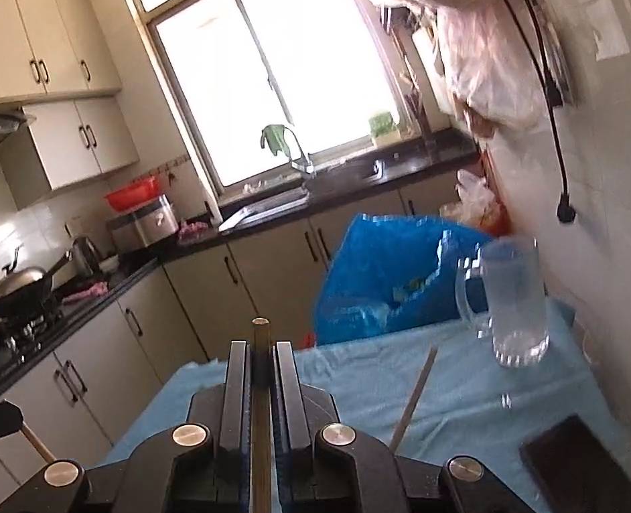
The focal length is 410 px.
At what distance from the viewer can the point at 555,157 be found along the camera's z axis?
2.121ft

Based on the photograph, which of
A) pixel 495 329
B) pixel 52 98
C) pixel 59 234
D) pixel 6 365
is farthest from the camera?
pixel 59 234

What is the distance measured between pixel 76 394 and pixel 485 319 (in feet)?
4.078

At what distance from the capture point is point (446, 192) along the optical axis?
1.485 m

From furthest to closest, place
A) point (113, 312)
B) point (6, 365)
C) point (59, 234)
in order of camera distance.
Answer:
point (59, 234) → point (113, 312) → point (6, 365)

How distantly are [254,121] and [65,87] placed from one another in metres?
1.038

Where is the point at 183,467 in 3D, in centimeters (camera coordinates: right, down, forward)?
(-2.5, 4.2, 7.0)

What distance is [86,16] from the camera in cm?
183.4

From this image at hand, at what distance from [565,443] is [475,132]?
2.917ft

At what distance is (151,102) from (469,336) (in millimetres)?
2135

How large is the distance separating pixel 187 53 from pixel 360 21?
990 millimetres

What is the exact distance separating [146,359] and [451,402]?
1391 millimetres

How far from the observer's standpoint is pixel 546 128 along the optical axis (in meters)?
0.648

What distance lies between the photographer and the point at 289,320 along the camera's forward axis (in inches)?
70.68

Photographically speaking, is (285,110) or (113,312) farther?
(285,110)

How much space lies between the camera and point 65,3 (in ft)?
5.488

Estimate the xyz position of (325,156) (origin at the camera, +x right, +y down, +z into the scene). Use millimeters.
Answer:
(62, -530, 2149)

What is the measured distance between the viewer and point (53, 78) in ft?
5.040

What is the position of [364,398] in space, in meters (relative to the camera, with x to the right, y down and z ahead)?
(0.072, 0.195, 0.544)

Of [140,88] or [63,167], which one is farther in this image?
[140,88]

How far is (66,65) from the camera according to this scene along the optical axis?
162.7cm

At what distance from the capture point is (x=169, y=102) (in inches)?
81.61

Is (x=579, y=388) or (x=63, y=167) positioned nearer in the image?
(x=579, y=388)
